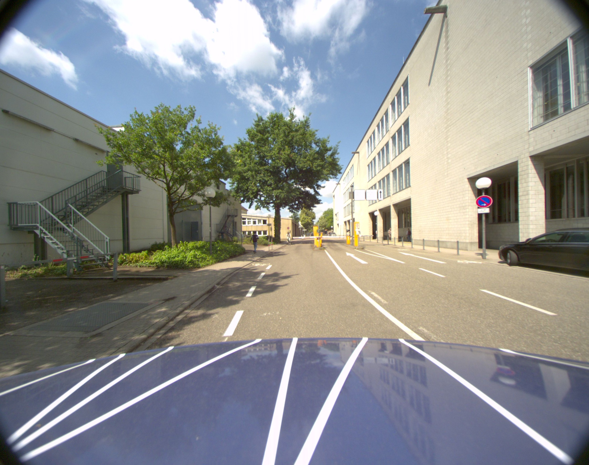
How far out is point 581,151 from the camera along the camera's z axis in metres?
8.80

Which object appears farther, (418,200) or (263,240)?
(263,240)

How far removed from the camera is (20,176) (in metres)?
8.48

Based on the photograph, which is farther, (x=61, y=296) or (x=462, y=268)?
(x=462, y=268)

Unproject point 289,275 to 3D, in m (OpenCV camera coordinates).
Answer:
(-0.24, 1.59, 8.09)

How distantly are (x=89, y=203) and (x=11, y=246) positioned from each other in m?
3.50

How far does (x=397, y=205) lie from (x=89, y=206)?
27970mm

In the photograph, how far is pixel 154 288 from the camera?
6425 millimetres

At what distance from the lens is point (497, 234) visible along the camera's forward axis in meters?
14.4

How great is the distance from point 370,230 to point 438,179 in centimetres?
2041

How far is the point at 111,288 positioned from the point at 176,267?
2397 millimetres

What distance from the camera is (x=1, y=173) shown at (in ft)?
26.1

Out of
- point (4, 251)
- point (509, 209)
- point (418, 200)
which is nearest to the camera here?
point (4, 251)

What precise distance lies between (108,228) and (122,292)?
8.90m

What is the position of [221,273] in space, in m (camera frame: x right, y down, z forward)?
(-3.12, 1.62, 8.70)

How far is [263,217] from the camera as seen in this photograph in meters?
48.5

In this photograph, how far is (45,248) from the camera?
8.64m

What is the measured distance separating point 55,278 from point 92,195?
592 cm

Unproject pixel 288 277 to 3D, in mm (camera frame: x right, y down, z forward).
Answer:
(-253, 1591, 7669)

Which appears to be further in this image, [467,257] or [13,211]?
[467,257]

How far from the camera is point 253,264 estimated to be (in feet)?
36.8

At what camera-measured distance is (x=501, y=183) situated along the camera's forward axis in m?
14.4

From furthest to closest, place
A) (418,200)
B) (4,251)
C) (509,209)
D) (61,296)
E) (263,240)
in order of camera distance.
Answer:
(263,240)
(418,200)
(509,209)
(4,251)
(61,296)
